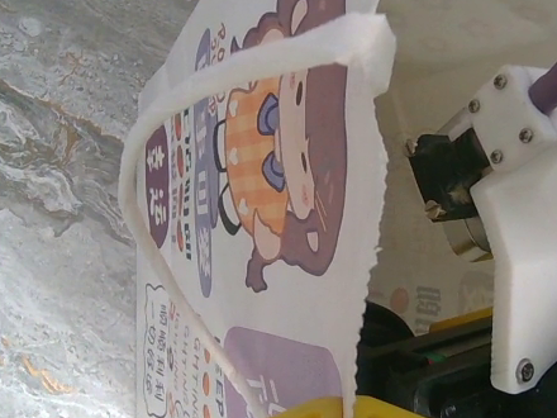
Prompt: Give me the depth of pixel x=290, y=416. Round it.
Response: Around 3 in

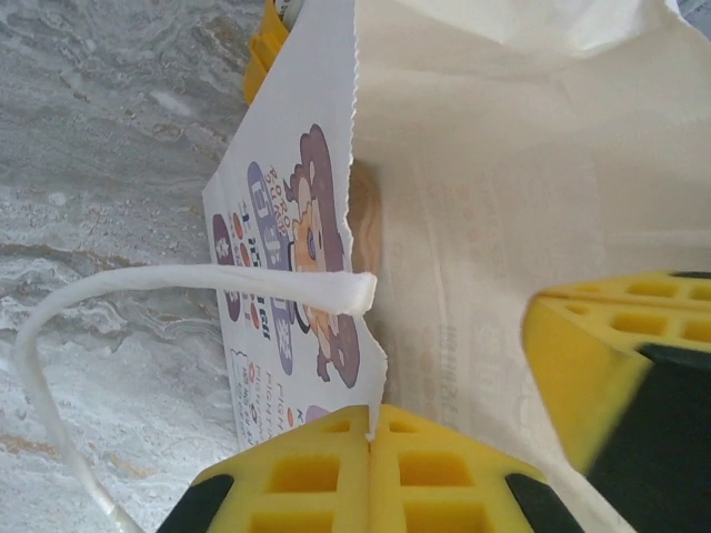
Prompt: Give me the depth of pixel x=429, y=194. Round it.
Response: Around 10 in

